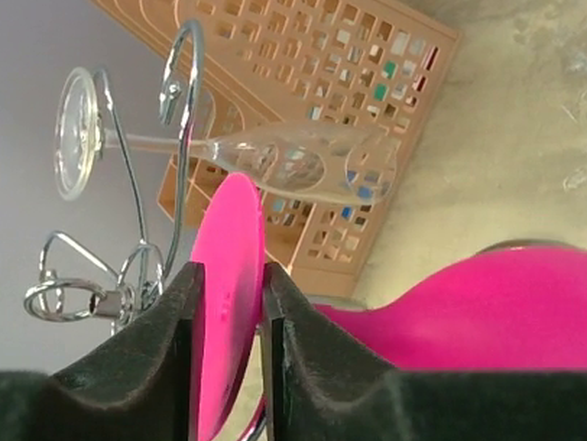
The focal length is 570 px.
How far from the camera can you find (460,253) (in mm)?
505

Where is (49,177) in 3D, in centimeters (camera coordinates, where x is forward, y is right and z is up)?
(74.9, -33.4, 5.9)

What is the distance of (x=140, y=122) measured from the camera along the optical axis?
0.82 meters

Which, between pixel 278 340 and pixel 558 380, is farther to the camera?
pixel 278 340

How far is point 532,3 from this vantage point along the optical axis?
487 mm

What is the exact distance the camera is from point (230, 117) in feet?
2.35

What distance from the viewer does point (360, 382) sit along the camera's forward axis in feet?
0.25

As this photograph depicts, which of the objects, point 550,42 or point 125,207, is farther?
point 125,207

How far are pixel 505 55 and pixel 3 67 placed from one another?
60.1 cm

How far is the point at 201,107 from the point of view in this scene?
76.8 centimetres

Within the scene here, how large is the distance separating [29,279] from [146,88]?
1.056ft

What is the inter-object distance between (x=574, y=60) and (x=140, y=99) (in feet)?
1.89

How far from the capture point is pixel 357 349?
91mm

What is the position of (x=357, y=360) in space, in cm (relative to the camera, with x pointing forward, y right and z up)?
(8.6, 0.9, -2.1)

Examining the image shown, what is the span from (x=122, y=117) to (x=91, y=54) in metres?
0.10

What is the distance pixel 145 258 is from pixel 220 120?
47.9 centimetres

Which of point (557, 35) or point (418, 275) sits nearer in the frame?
point (557, 35)

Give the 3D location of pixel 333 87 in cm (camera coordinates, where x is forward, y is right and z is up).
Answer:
(48.1, 3.3, 11.2)

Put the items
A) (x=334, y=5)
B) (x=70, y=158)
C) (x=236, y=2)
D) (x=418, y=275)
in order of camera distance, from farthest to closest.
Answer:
(x=418, y=275) → (x=334, y=5) → (x=236, y=2) → (x=70, y=158)

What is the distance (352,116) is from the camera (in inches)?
20.14

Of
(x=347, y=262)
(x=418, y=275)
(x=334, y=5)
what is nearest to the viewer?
(x=334, y=5)

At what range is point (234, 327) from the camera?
142 mm

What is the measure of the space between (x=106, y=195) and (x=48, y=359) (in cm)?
24.1
